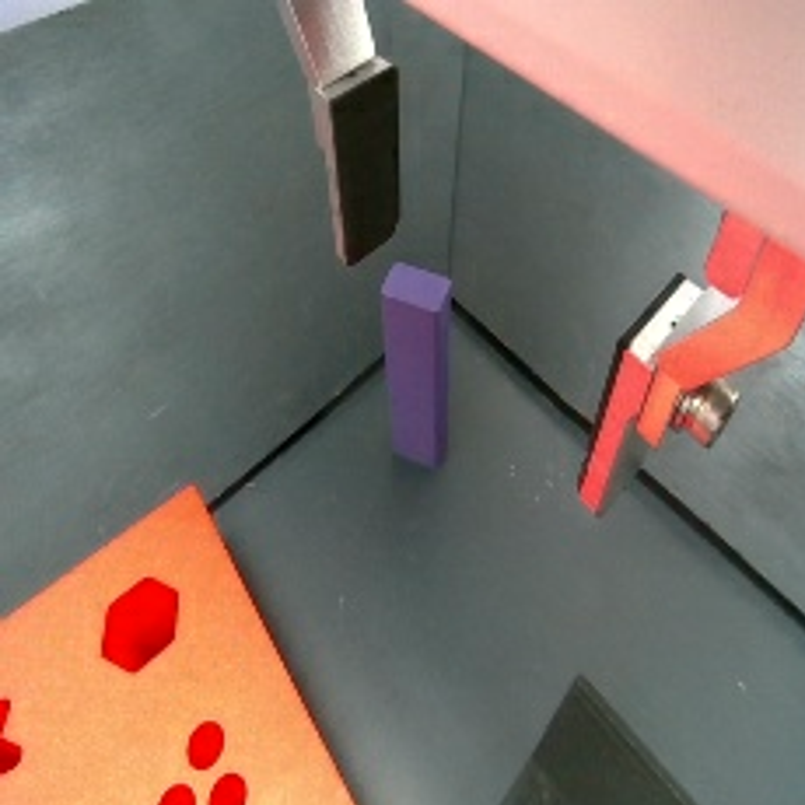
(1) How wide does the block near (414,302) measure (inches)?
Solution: 1.3
